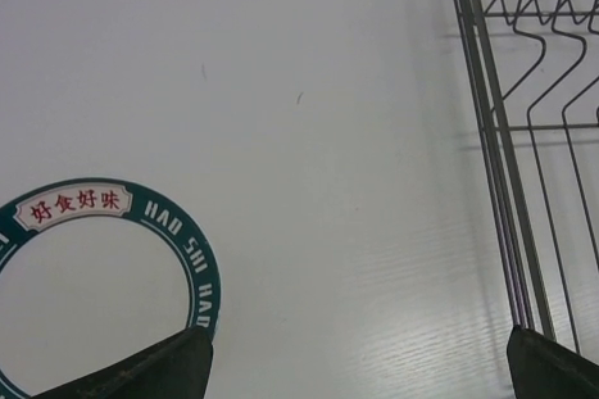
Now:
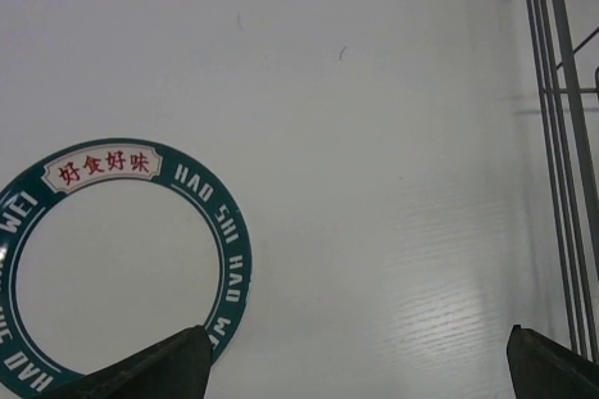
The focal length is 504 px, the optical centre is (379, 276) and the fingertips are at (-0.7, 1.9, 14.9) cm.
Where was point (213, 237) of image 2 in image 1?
[183, 267]
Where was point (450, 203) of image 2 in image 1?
[403, 230]
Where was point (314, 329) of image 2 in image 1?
[282, 351]
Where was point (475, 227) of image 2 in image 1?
[426, 251]
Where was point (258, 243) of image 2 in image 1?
[226, 272]
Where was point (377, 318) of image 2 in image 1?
[340, 338]
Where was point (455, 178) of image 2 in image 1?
[407, 208]
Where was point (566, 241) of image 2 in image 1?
[508, 262]
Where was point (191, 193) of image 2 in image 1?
[161, 227]
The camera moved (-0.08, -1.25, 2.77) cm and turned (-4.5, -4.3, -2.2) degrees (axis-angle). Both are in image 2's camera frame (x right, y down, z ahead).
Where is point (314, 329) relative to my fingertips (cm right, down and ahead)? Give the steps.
Match in image 1: (282, 351)
Lens distortion: small
Corrected for the turn = (282, 351) rotated by (4.5, 4.3, 2.2) degrees = (319, 307)
Shift in y = 307 - 329 = -22 px
Pixels from centre = 307 - 276 = 31 px
Depth = (focal length * move down - pixels from centre * move ahead) / shift = (504 * (-1.25) - 31 * 2.77) / (-22) = (-630 - 85.87) / (-22) = -715.87 / (-22) = 32.5 cm
Right of the camera = (x - centre x) * depth / focal length = (314 - 379) * 32.5 / 504 = -4.2 cm
Down from the camera = (y - centre y) * depth / focal length = (329 - 276) * 32.5 / 504 = 3.4 cm
Offset = (right, down, depth) - fingertips = (-4.2, 3.4, 32.5) - (-0.7, 1.9, 14.9) = (-3.5, 1.5, 17.6) cm
Between the fingers? no
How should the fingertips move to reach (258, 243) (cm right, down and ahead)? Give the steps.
Match in image 1: (226, 272)
Lens distortion: small
Corrected for the turn = (226, 272) rotated by (4.5, 4.3, 2.2) degrees = (267, 228)
Shift in y = 228 - 243 = -15 px
Pixels from centre = 228 - 276 = -48 px
Depth = (focal length * move down - pixels from centre * move ahead) / shift = (504 * (-1.25) - (-48) * 2.77) / (-15) = (-630 - (-132.96)) / (-15) = -497.04 / (-15) = 33.1 cm
Right of the camera = (x - centre x) * depth / focal length = (258 - 379) * 33.1 / 504 = -7.9 cm
Down from the camera = (y - centre y) * depth / focal length = (243 - 276) * 33.1 / 504 = -2.2 cm
Offset = (right, down, depth) - fingertips = (-7.9, -2.2, 33.1) - (-0.7, 1.9, 14.9) = (-7.2, -4.1, 18.2) cm
Between the fingers? no
